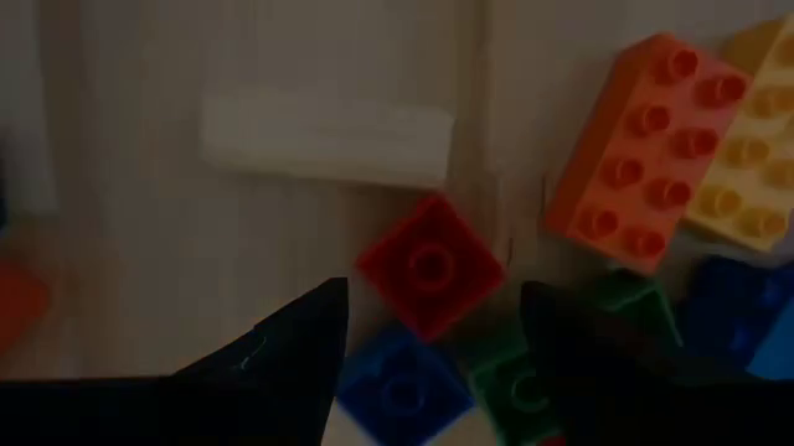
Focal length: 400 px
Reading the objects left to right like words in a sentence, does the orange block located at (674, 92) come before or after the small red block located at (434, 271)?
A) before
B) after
B)
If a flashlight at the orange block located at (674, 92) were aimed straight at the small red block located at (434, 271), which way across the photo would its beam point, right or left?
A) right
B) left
B)
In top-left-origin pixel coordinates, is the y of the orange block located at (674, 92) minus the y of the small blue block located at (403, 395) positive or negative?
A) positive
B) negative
B)
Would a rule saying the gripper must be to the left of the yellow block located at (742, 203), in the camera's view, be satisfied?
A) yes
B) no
A)
